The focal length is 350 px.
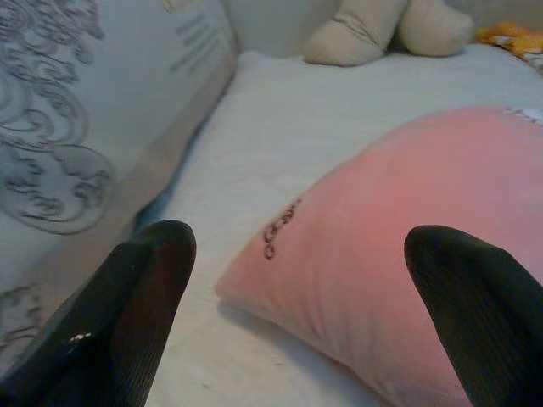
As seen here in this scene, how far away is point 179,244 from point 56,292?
0.236 metres

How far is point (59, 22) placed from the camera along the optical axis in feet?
1.139

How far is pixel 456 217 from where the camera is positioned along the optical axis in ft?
0.733

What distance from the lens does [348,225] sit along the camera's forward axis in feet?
0.803

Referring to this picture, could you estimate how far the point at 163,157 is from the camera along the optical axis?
47.4 cm

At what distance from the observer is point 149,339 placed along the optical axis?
73 mm

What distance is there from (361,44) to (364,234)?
0.915 m

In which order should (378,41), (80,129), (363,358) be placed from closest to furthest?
(363,358), (80,129), (378,41)

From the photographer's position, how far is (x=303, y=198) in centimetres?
30.1

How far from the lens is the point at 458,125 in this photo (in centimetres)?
32.9

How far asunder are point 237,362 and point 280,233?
0.115 m

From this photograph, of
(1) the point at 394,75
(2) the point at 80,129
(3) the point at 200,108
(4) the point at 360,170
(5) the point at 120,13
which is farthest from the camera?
(1) the point at 394,75

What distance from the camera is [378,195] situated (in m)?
0.250

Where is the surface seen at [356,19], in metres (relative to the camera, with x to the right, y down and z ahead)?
(0.236, -0.526, 0.992)

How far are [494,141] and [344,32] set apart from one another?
0.819 metres

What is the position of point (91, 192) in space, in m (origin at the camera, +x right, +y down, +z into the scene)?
(-0.168, -0.010, 0.321)

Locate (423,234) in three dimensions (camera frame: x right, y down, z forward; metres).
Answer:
(0.042, 0.009, 0.098)

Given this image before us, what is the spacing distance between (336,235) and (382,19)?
0.949 m

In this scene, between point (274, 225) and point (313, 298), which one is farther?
point (274, 225)

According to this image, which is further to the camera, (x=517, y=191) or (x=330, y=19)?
(x=330, y=19)

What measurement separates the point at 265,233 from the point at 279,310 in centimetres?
6.6

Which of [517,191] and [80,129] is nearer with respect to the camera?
[517,191]

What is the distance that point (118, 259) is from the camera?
2.85 inches
